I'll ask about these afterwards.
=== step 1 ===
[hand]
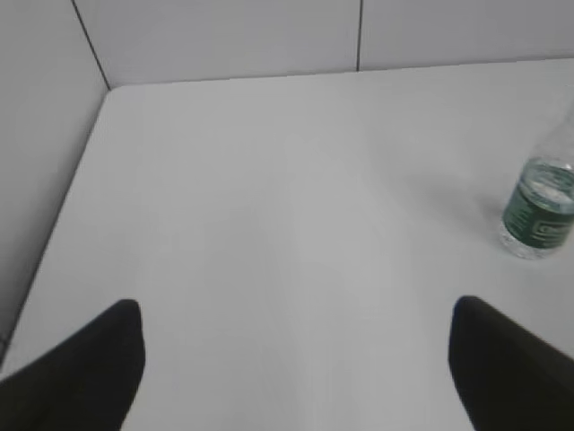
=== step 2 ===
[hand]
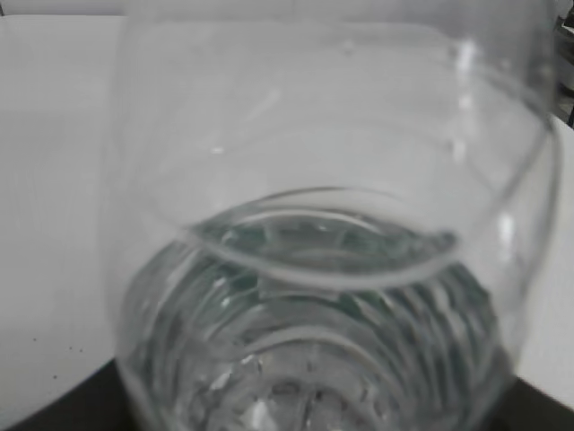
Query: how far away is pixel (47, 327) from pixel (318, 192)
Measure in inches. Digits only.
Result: 6.1
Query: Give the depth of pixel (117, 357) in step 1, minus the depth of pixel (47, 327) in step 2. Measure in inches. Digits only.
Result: -3.5
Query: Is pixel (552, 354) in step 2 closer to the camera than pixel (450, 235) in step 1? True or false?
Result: true
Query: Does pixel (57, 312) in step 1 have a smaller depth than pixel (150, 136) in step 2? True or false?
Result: false
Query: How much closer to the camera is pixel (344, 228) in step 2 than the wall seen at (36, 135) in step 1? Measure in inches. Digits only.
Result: 11.2
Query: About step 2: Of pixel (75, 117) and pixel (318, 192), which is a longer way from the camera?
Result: pixel (75, 117)
